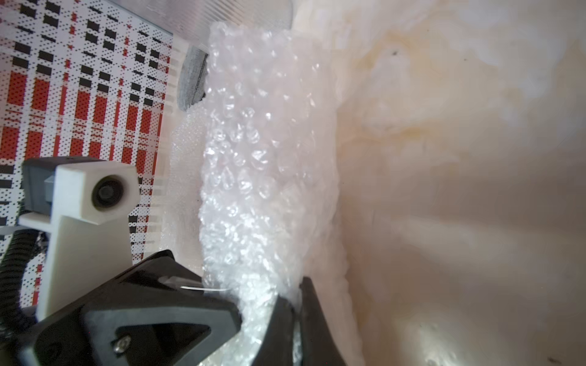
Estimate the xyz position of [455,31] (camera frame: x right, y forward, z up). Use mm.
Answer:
(82, 104, 71)

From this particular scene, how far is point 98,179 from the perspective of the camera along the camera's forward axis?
118 millimetres

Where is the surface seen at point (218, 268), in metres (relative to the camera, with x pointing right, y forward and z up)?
(-0.039, 0.107, -0.043)

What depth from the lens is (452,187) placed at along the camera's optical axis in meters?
0.098

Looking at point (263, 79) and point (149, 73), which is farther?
point (149, 73)

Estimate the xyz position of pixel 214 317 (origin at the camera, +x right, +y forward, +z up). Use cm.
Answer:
(-4.1, 10.5, -6.6)

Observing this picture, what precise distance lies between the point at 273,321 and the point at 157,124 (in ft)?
2.478

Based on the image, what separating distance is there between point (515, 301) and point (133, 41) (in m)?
0.871

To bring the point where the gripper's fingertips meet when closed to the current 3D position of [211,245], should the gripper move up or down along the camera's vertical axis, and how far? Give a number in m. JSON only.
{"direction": "up", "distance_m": 0.019}

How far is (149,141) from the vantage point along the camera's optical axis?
644 millimetres

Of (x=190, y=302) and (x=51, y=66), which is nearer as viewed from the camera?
(x=190, y=302)

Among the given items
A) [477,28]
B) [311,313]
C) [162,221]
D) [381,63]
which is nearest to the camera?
[311,313]

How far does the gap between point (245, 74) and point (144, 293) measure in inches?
4.96

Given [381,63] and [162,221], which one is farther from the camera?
[162,221]

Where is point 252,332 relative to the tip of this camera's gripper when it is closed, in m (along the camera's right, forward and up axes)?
(-0.021, 0.004, -0.019)

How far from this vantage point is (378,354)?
0.115 m

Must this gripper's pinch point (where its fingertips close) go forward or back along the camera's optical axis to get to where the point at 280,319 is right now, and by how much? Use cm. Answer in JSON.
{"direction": "back", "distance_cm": 2.2}

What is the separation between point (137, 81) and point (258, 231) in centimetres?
74.8

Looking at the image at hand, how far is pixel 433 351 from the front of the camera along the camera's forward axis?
98 mm

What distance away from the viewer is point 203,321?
0.108 metres

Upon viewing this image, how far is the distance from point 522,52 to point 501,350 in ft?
0.377

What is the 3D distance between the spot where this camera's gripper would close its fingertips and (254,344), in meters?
0.032

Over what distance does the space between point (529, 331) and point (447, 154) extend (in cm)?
7.1

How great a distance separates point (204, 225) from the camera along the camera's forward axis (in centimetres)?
10.7

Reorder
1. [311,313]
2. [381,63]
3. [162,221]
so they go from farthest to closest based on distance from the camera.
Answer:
[162,221] → [381,63] → [311,313]

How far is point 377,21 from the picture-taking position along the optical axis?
0.447 feet

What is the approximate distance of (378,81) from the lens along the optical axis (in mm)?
131
